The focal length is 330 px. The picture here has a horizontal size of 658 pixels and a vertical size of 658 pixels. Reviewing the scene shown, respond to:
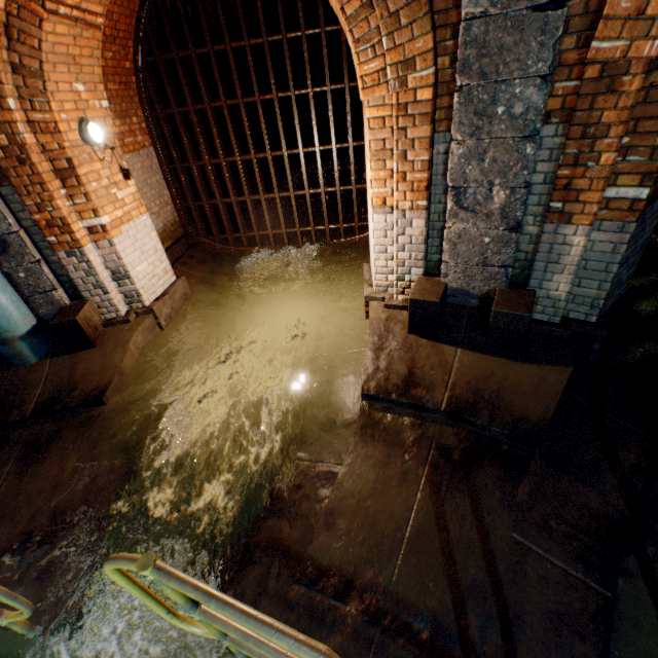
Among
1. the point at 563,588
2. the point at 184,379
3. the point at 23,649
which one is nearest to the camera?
the point at 563,588

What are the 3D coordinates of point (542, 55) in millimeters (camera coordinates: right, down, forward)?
(1520, -1952, 2344)

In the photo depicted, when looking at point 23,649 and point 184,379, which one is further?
point 184,379

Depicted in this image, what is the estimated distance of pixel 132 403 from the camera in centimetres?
377

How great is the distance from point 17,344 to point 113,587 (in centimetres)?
311

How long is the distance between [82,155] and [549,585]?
579 centimetres

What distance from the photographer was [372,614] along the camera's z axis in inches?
77.8

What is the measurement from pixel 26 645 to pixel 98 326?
10.6ft

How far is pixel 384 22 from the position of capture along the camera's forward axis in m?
2.64

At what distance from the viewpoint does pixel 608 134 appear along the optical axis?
2.45 metres

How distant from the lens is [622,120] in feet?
7.78

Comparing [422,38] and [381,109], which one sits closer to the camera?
[422,38]

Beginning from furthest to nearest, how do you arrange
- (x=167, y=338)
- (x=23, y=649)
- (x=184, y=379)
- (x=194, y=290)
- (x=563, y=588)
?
(x=194, y=290)
(x=167, y=338)
(x=184, y=379)
(x=23, y=649)
(x=563, y=588)

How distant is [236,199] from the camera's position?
6.61m

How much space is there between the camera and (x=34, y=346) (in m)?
4.09

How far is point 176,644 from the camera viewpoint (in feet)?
12.2

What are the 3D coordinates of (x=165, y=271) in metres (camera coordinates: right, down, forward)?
(-2.57, -0.90, 5.16)

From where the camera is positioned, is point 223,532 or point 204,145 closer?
point 223,532

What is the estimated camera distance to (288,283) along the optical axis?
6.13 m

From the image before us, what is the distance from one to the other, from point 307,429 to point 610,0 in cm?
383

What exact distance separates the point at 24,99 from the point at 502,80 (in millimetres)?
4460

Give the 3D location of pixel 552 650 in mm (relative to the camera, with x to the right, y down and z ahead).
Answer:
(1230, 1767, 1810)

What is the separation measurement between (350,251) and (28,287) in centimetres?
499
